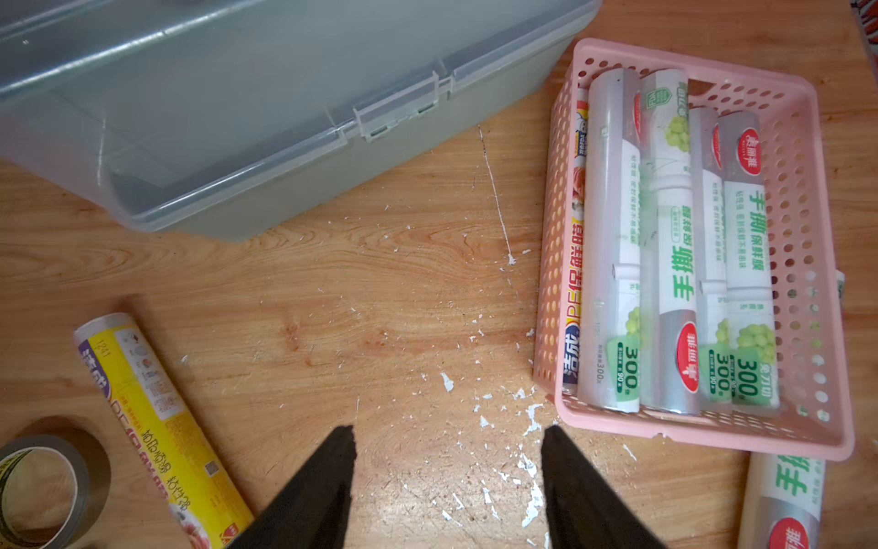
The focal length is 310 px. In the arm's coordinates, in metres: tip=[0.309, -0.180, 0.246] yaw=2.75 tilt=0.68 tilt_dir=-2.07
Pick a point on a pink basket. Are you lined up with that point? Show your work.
Pink basket: at (800, 311)
Where the gripper would land, going straight down: (423, 367)
Offset right in the picture ≈ 0.362 m
Offset up in the picture ≈ 0.051 m
Picture right, in the arm's axes = (cos(yaw), sin(yaw)) = (cos(2.75), sin(2.75)) = (-0.924, 0.382)
Picture up, in the arm's axes = (-sin(yaw), cos(yaw)) = (-0.382, -0.924)
Move = offset right × picture right + offset up × picture up = 0.362 × (-0.924, 0.382) + 0.051 × (-0.382, -0.924) = (-0.354, 0.091) m
New position = tip + move = (0.309, -0.180) + (-0.354, 0.091) = (-0.045, -0.089) m
Distance to move = √((-0.354)² + 0.091²) = 0.366 m
Lined up (within 0.02 m)? 0.366 ≥ 0.02, so no
